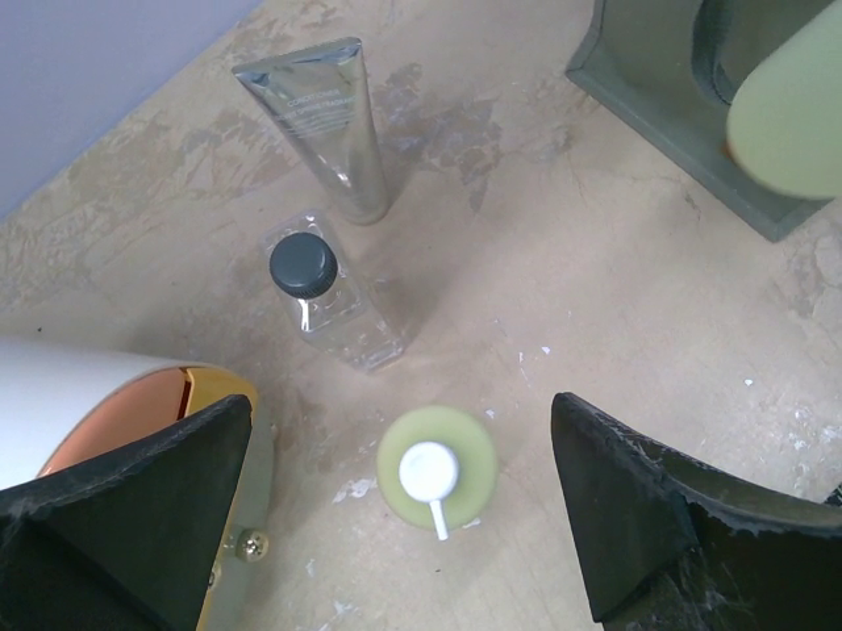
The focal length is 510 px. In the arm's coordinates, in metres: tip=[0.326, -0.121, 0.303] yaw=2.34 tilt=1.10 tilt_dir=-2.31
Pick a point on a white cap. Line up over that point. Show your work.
White cap: pixel (428, 472)
Going straight down, the gripper lands at: (442, 433)
Offset right in the image ≈ -0.005 m
Offset up in the image ≈ -0.021 m
Image right, in the arm's axes = (cos(yaw), sin(yaw)) = (cos(2.34), sin(2.34)) = (-0.696, 0.718)
Image up, in the arm's axes = (-sin(yaw), cos(yaw)) = (-0.718, -0.696)
Move = offset right * image right + offset up * image up = -0.005 * (-0.696, 0.718) + (-0.021) * (-0.718, -0.696) = (0.019, 0.011) m
Goal = tip + move = (0.326, -0.121) + (0.019, 0.011) = (0.345, -0.110) m
Distance to move = sqrt(0.019^2 + 0.011^2) = 0.022 m
Already lined up (within 0.02 m)? 0.022 >= 0.02, so no
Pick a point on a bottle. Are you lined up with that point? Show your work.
Bottle: pixel (334, 314)
Going straight down, the gripper lands at: (442, 433)
Offset right in the image ≈ -0.058 m
Offset up in the image ≈ 0.065 m
Image right, in the arm's axes = (cos(yaw), sin(yaw)) = (cos(2.34), sin(2.34)) = (-0.696, 0.718)
Image up, in the arm's axes = (-sin(yaw), cos(yaw)) = (-0.718, -0.696)
Move = offset right * image right + offset up * image up = -0.058 * (-0.696, 0.718) + 0.065 * (-0.718, -0.696) = (-0.006, -0.087) m
Goal = tip + move = (0.326, -0.121) + (-0.006, -0.087) = (0.320, -0.208) m
Distance to move = sqrt((-0.006)^2 + (-0.087)^2) = 0.087 m
Lined up (within 0.02 m)? 0.087 >= 0.02, so no
